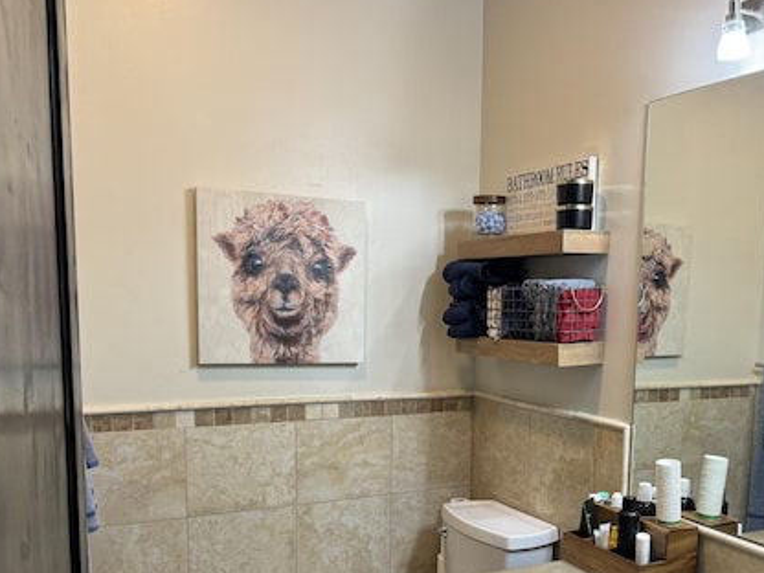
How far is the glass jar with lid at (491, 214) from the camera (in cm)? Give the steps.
Edges: (489, 194), (489, 235)
Actual size ≈ 13.4 cm
Apparent size = 235 - 194 = 41 px
Focal length ≈ 780 px
Distance = focal length · actual size / apparent size = 780 · 13.4 / 41 = 254.9 cm
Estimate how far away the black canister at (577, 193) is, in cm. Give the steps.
Edges: (556, 191), (594, 191)
Actual size ≈ 10.9 cm
Apparent size = 594 - 556 = 38 px
Distance = focal length · actual size / apparent size = 780 · 10.9 / 38 = 223.7 cm
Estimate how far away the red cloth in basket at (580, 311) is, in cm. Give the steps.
Edges: (580, 287), (580, 343)
Actual size ≈ 15.7 cm
Apparent size = 343 - 287 = 56 px
Distance = focal length · actual size / apparent size = 780 · 15.7 / 56 = 218.7 cm
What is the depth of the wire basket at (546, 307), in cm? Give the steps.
Edges: (486, 310), (603, 310)
Actual size ≈ 33.7 cm
Apparent size = 603 - 486 = 117 px
Distance = focal length · actual size / apparent size = 780 · 33.7 / 117 = 224.7 cm
